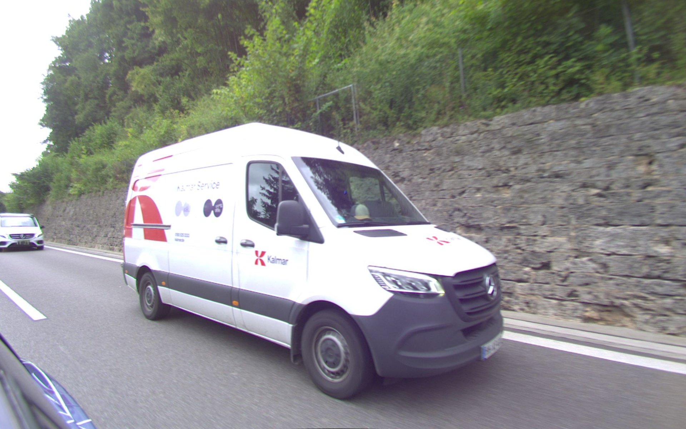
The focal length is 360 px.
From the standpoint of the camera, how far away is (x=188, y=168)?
4.67m

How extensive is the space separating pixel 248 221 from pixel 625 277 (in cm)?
472

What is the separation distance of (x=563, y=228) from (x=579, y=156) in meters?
1.07

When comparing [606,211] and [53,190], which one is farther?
[53,190]

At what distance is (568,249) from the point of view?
4984 mm

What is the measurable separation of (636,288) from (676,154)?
1718 mm

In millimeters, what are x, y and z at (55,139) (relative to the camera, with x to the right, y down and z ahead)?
(-42934, -10895, 54233)

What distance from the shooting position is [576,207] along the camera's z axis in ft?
16.6

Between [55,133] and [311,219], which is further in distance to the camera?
[55,133]

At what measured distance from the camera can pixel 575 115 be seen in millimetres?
5304

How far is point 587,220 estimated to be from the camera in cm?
488

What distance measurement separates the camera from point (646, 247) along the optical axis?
4456mm

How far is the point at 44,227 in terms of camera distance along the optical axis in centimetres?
2865

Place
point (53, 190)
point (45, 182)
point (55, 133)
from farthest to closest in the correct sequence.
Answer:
point (55, 133)
point (45, 182)
point (53, 190)

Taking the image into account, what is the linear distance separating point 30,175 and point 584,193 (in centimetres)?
4132

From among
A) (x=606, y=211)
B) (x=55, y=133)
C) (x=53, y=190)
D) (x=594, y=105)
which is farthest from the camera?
(x=55, y=133)

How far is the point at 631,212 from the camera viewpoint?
15.2ft

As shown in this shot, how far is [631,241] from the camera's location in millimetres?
4527

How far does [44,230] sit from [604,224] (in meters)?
36.0

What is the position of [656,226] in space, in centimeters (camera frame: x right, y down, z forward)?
(398, 16, 444)

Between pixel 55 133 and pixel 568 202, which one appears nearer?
pixel 568 202

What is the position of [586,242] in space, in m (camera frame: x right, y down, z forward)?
(3.39, 0.39, 4.86)

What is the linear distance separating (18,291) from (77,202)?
18.9 m
